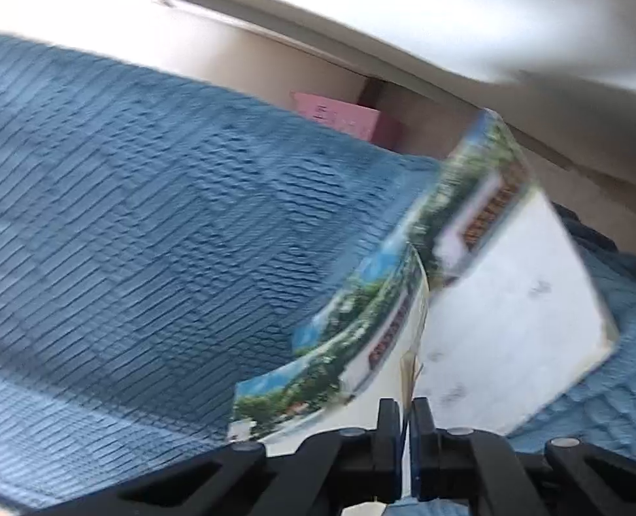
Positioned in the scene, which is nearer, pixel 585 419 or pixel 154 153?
pixel 585 419

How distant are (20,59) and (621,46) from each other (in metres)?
0.44

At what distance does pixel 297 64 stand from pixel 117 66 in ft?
4.67

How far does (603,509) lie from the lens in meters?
0.05

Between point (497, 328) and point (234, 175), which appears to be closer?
point (497, 328)

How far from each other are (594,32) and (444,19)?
0.11m

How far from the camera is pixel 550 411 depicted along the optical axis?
18.8 cm

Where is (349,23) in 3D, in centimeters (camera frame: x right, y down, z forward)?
(2.0, -19.9, 37.9)

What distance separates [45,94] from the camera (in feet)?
1.20

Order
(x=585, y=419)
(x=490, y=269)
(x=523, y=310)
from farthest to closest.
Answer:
(x=490, y=269), (x=523, y=310), (x=585, y=419)

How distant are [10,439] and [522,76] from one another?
72.5 cm

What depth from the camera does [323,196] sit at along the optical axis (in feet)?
1.42

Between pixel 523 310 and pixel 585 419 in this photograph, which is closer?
pixel 585 419

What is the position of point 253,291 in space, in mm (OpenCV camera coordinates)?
(-64, 32, 474)

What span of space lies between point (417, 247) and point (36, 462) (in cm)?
60.5

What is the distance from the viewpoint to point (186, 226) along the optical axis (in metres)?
0.43

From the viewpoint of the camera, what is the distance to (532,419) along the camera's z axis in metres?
0.20

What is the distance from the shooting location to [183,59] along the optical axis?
1.54 metres

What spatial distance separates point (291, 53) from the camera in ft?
5.41

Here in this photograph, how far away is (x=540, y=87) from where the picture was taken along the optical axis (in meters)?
0.31

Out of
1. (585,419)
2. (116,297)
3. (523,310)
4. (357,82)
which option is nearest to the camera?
(585,419)

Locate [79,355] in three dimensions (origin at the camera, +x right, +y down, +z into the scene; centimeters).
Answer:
(-25.5, 9.5, 46.2)

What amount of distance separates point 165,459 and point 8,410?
0.23 metres
